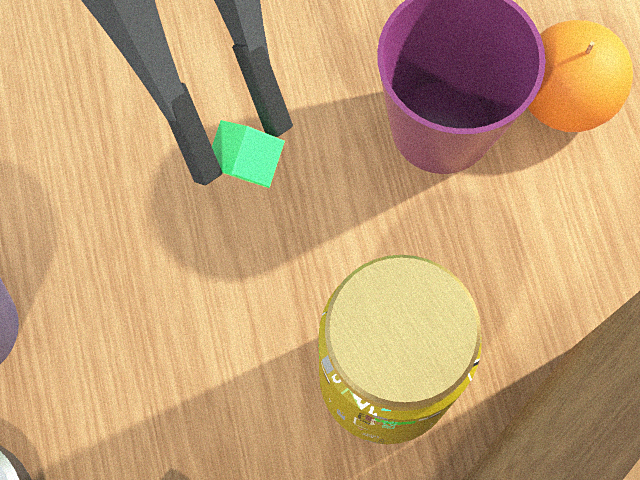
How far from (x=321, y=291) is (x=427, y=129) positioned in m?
0.119

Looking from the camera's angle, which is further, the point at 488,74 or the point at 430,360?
the point at 488,74

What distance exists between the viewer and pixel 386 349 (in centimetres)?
44.5

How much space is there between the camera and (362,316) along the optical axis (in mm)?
449

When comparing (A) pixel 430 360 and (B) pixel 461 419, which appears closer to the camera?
(A) pixel 430 360

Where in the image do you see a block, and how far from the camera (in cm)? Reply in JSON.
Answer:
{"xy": [247, 153], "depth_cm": 38.6}

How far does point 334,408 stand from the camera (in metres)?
0.524

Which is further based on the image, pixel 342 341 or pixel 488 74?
pixel 488 74

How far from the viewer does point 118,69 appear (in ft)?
2.060

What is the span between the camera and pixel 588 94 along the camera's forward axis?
56.5cm

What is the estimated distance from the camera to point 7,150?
2.009 ft

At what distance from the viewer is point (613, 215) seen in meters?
0.599

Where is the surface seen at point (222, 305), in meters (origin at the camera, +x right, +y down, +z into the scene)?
(-0.055, 0.037, 0.584)

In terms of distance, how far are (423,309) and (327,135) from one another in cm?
19.3

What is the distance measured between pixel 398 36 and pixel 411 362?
19.7 centimetres

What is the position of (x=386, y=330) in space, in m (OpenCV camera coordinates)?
(0.029, 0.039, 0.448)

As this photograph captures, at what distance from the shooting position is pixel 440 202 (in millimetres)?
602

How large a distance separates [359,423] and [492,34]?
0.225 metres
